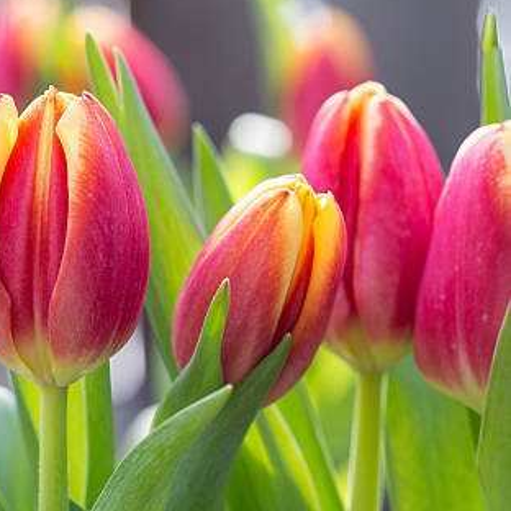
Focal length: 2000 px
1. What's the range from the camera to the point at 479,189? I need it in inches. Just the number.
16.1
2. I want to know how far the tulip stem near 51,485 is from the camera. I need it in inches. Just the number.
16.1
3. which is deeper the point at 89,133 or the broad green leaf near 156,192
broad green leaf near 156,192
